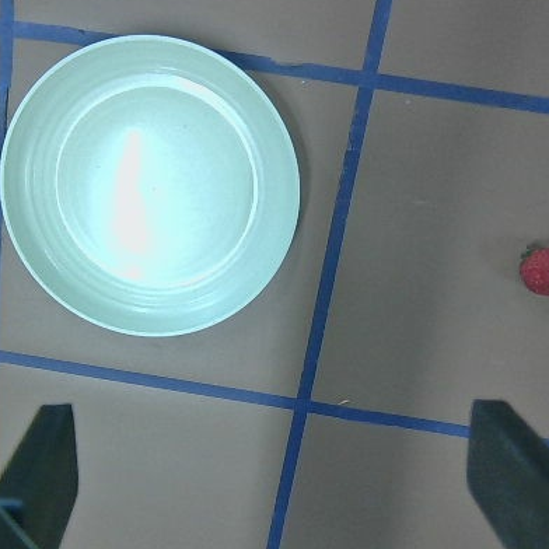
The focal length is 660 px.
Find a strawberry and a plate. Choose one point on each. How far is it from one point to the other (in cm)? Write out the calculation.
Strawberry: pixel (544, 269), depth ~ 42.2 cm
Plate: pixel (151, 178), depth ~ 44.3 cm
Offset in the image plane ~ 26.2 cm
Depth offset = 44.3 - 42.2 = 2.1 cm
Distance = sqrt(offset in the image plane**2 + depth offset**2) = sqrt(26.2**2 + 2.1**2) = 26.3 cm
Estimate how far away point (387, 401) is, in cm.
48.2
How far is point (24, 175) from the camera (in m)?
0.44
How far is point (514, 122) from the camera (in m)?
0.42
